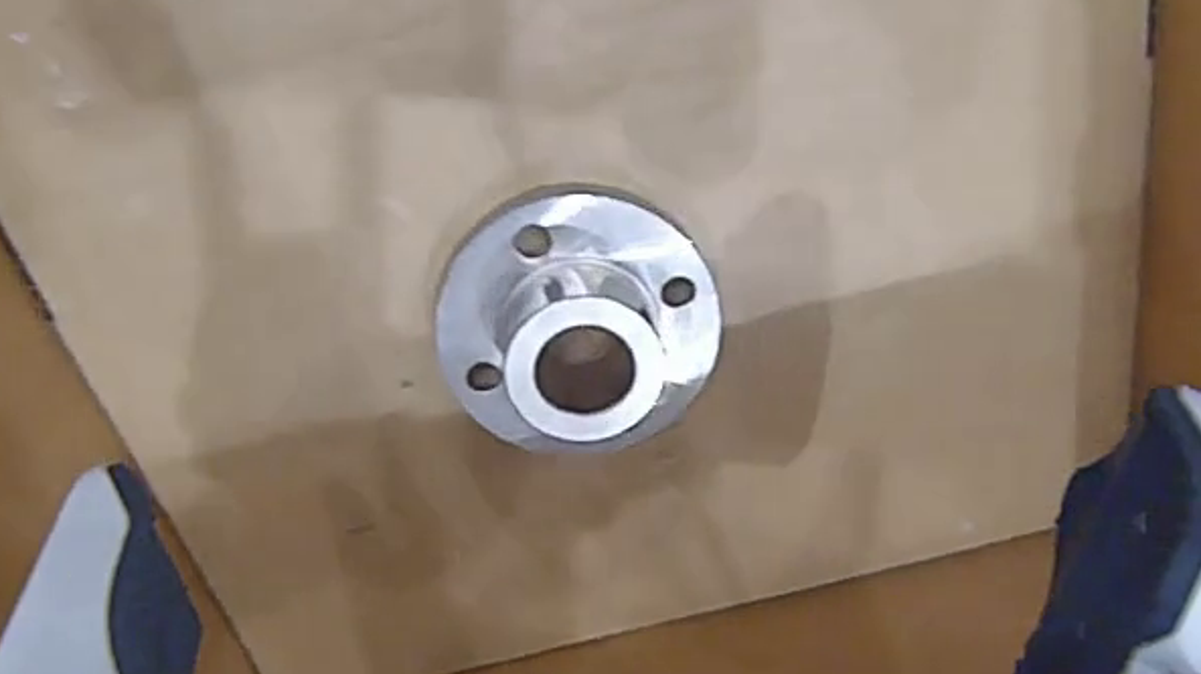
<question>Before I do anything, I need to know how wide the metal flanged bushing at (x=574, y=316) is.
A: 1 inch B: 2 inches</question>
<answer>B</answer>
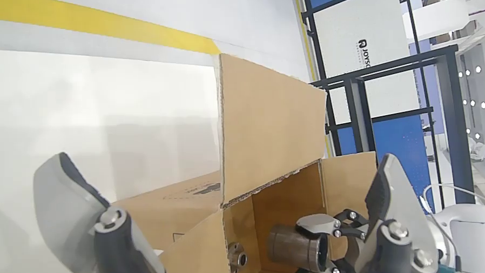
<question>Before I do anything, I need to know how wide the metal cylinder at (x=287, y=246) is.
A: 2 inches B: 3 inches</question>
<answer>A</answer>
